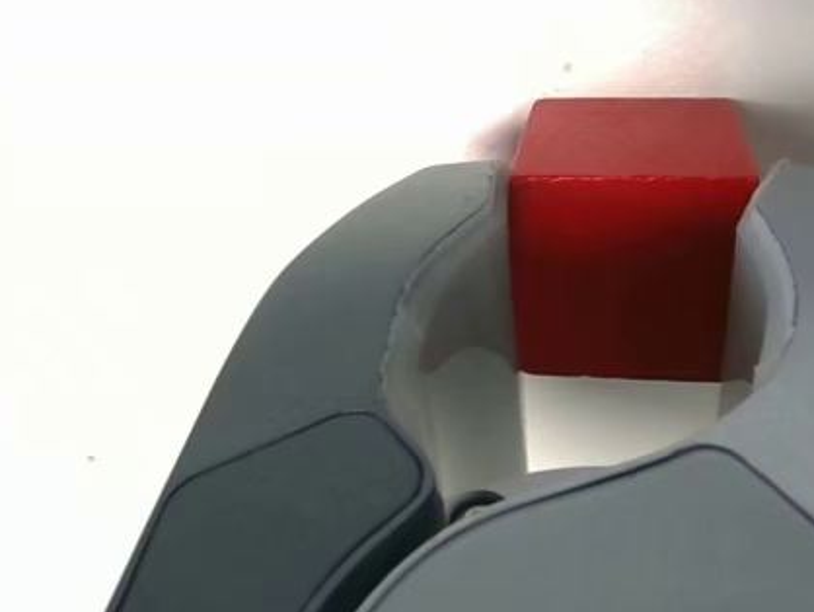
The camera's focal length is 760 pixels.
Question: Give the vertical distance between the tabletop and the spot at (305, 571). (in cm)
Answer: Its height is 11.2cm.

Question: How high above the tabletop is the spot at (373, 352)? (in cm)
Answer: It's 8.7cm up.

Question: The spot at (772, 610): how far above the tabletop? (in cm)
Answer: It's 11.5cm up.

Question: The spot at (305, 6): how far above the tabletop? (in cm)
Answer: Its height is 0.0cm.

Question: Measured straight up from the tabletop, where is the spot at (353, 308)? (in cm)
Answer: It's 8.0cm up.

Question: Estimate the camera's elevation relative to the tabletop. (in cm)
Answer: It's 15.0cm up.

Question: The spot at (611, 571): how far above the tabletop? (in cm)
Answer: It's 11.2cm up.

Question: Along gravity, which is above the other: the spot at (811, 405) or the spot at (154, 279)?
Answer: It's the spot at (811, 405).

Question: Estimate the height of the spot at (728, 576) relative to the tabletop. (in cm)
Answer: It's 11.2cm up.

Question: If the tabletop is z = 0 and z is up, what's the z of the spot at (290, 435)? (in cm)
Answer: It's 9.8cm up.

